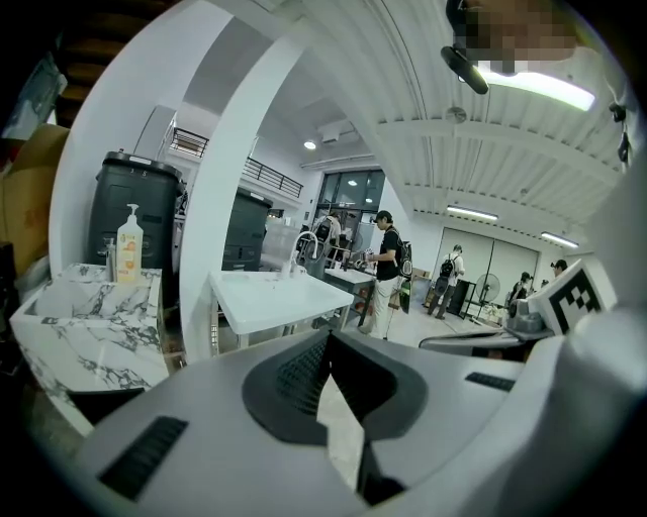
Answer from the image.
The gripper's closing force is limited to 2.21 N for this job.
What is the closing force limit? 2.21 N
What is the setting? It is a large indoor workspace with white walls, a high ceiling and sinks.
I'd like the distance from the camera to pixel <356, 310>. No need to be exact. 7 ft
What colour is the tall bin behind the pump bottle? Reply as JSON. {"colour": "black"}
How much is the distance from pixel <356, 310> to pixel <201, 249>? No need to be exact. 7 ft
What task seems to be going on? No clear handling task is visible; the gripper is empty while people with backpacks stand around the room.
